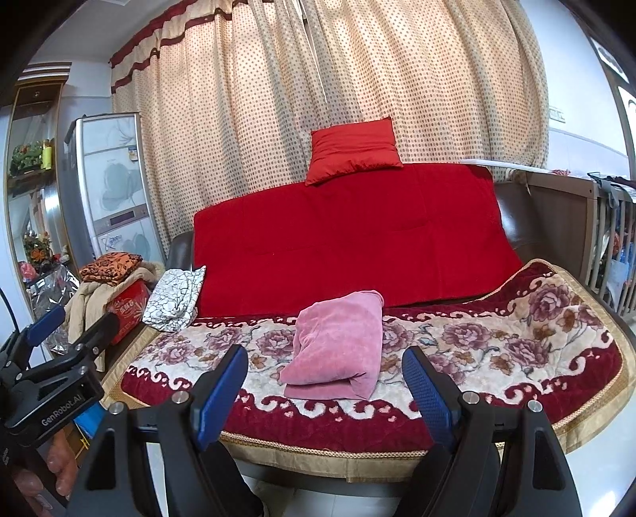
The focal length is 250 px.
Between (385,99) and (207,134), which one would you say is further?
(207,134)

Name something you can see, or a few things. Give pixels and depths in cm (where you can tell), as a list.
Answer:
- red throw [350,243]: 87.0 cm
- black-and-white cloth [175,294]: 94.0 cm
- red cushion [352,149]: 92.9 cm
- pink garment [338,342]: 47.8 cm
- wooden crib [588,231]
- floral blanket [497,350]: 45.4 cm

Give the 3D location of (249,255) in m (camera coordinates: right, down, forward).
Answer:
(-0.305, -0.104, 0.989)

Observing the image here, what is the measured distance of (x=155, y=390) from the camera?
1.812ft

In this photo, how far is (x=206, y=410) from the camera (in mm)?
73

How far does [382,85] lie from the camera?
2.873 ft

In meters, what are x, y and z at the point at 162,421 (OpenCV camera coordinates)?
(-0.057, 0.051, 0.064)

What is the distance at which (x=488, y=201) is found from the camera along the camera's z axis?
749 mm

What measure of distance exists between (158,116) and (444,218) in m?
1.688

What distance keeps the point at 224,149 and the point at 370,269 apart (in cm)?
100.4

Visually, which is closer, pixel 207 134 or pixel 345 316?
pixel 345 316

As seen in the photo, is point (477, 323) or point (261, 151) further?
point (261, 151)

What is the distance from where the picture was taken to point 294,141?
1.067 m

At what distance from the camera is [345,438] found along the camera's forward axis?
15.15 inches

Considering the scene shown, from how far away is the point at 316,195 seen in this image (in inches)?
36.90

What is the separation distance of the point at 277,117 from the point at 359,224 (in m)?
0.729

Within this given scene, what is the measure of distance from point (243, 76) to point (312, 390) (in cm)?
142.9

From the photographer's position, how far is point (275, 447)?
0.419m
